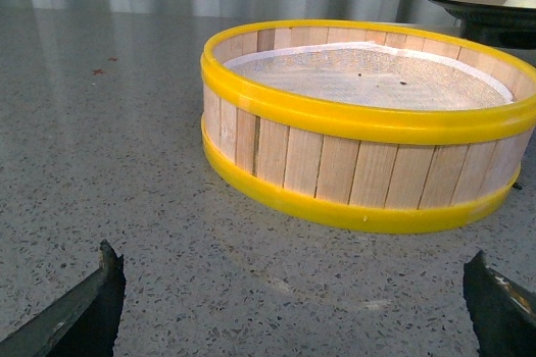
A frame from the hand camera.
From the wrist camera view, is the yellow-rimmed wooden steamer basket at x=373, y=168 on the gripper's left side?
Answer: No
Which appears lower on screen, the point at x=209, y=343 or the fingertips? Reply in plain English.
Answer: In the picture, the point at x=209, y=343 appears lower than the fingertips.
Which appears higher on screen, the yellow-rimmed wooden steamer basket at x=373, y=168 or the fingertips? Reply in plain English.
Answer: In the photo, the yellow-rimmed wooden steamer basket at x=373, y=168 appears higher than the fingertips.
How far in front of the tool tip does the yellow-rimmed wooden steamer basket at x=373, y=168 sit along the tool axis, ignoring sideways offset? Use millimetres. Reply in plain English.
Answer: Depth-wise, along the approach, the yellow-rimmed wooden steamer basket at x=373, y=168 lies in front of the fingers by 97 mm.
